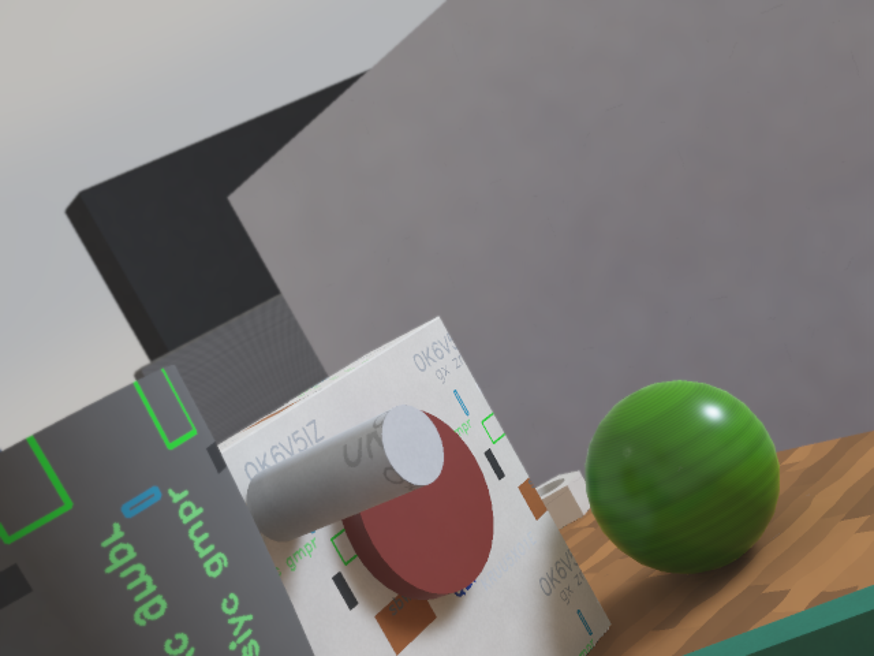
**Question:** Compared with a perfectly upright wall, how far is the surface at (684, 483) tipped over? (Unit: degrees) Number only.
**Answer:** 11

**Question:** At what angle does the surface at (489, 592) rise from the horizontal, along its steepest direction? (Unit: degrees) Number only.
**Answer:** 90

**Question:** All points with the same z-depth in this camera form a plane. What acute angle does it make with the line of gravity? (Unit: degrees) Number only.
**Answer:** 2

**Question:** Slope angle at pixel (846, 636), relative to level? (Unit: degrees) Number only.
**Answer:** 90

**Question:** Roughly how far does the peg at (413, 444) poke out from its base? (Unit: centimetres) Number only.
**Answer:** 4

